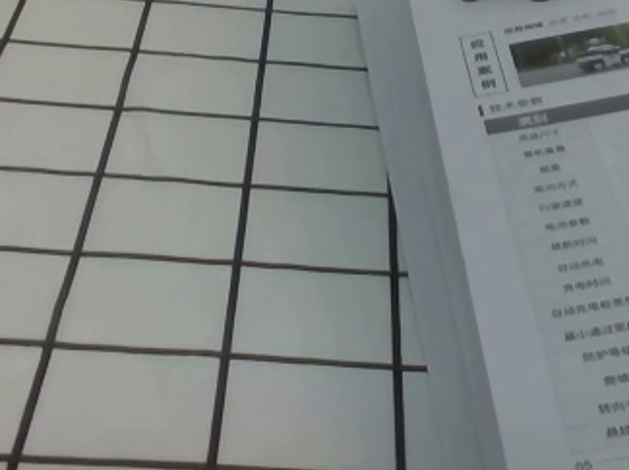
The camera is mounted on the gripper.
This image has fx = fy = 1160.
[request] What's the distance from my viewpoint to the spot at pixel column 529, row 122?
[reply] 35.2 cm
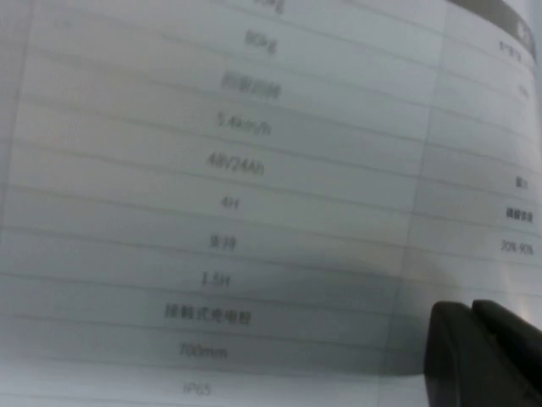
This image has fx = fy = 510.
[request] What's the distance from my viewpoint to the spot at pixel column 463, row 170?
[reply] 13.1 cm
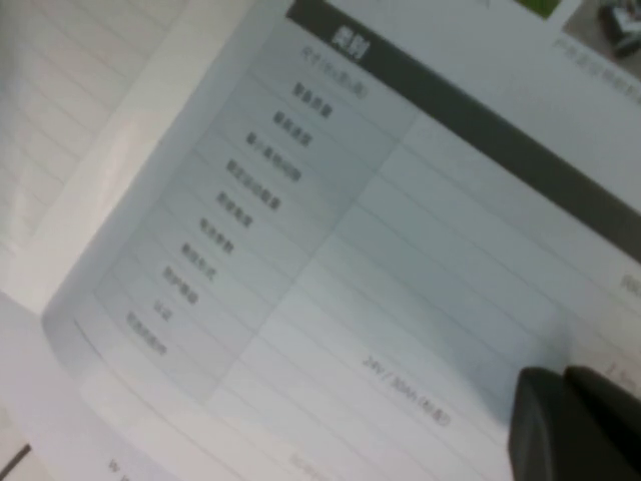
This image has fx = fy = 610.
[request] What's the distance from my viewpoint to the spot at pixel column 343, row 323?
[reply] 14.4 cm
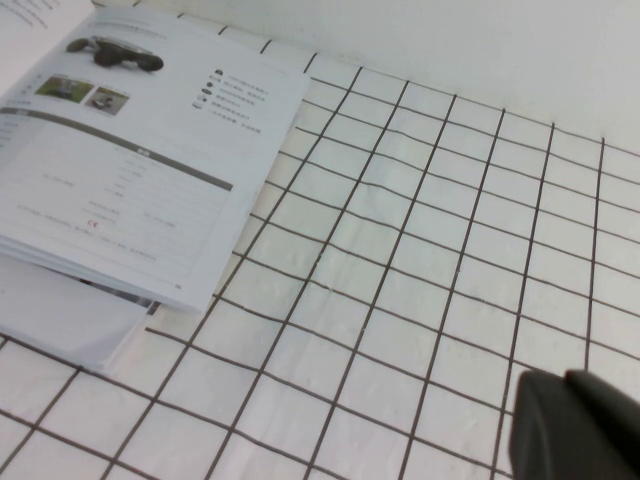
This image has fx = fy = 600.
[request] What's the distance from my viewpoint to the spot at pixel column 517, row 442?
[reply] 11.6 cm
